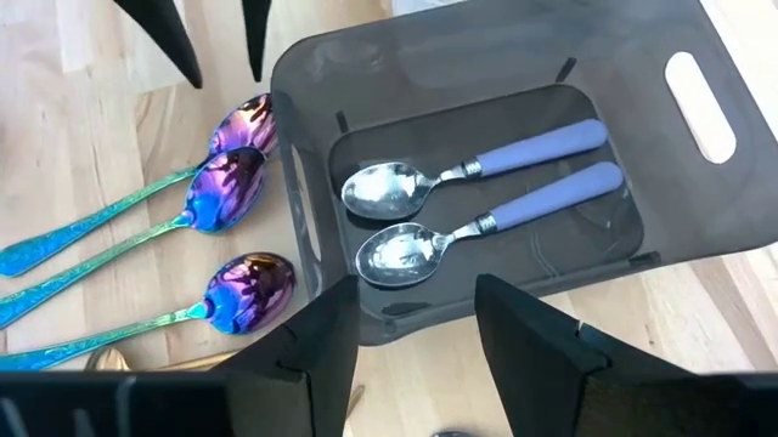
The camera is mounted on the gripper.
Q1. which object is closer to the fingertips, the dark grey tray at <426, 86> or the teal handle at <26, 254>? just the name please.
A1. The dark grey tray.

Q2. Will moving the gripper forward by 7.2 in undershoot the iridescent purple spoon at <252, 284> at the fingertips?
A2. No.

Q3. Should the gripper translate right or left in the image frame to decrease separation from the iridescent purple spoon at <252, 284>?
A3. Left.

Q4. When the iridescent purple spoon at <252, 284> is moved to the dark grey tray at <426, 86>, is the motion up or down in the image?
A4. Up.

